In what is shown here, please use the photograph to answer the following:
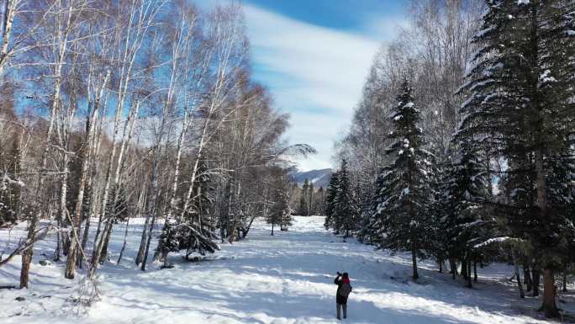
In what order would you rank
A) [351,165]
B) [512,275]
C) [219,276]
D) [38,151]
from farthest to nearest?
[351,165] → [512,275] → [219,276] → [38,151]

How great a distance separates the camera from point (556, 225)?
11078 mm

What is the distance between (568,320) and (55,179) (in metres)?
16.5

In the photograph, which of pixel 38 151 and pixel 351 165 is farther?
pixel 351 165

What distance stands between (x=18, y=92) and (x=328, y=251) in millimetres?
19821

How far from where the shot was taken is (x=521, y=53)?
468 inches

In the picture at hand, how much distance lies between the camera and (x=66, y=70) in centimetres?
1055

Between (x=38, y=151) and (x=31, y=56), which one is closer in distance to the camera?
(x=31, y=56)

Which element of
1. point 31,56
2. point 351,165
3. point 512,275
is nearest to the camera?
point 31,56

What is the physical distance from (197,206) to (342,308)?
13.3 m

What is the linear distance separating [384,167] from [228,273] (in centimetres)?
951

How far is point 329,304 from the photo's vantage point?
10.9m

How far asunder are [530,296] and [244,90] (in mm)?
16425

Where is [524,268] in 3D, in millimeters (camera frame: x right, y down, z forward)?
(10776, 4845, 15938)

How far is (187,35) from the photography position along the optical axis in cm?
1416

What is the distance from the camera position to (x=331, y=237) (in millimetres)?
39844

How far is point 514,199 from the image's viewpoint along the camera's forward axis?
47.4 ft

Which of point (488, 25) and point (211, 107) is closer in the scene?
point (488, 25)

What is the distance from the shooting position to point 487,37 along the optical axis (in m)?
12.5

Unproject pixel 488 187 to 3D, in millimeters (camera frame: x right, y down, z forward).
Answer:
(9673, 1212, 16875)

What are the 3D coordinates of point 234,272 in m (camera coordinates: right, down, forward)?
(-2.17, 4.55, 14.50)

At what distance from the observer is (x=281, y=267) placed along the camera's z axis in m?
16.5

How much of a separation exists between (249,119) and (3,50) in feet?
61.0
